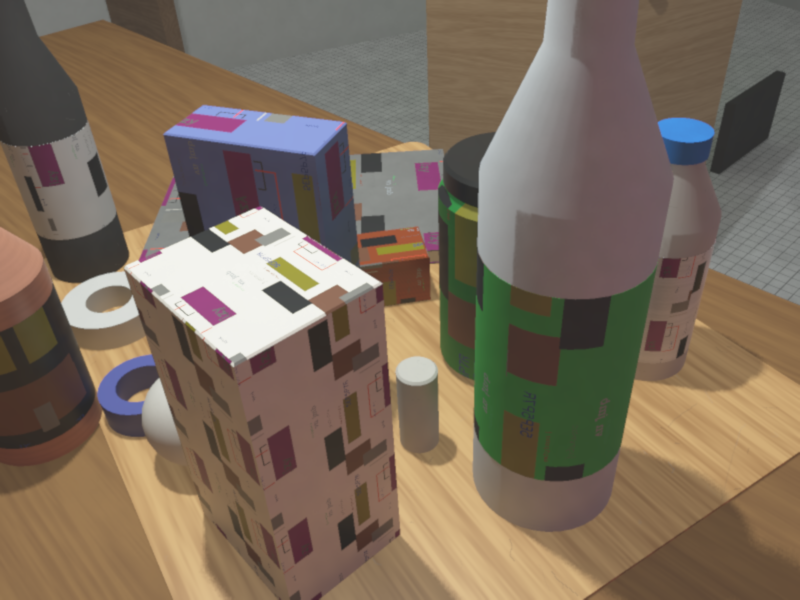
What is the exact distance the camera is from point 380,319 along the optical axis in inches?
11.72

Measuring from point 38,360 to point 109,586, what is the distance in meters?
0.124

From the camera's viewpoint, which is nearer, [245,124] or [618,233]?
[618,233]

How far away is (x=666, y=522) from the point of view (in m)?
0.386

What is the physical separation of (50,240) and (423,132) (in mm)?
2007

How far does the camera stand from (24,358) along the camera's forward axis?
396 millimetres

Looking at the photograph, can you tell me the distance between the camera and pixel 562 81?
0.263 meters

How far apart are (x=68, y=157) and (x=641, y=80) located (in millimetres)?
408

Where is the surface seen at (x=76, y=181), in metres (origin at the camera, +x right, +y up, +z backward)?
(-0.230, 0.084, -0.535)

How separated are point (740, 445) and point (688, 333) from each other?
0.071m

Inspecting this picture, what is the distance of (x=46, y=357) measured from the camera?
40.7 cm

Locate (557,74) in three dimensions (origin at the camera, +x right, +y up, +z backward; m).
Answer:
(0.055, 0.079, -0.264)

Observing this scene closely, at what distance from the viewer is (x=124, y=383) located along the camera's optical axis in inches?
18.41

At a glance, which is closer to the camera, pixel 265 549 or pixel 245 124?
pixel 265 549

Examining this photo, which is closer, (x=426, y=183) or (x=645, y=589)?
(x=645, y=589)

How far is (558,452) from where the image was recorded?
34.7 centimetres

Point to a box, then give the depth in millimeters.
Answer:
[277, 396], 276 millimeters

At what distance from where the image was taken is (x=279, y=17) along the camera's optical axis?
2.994m
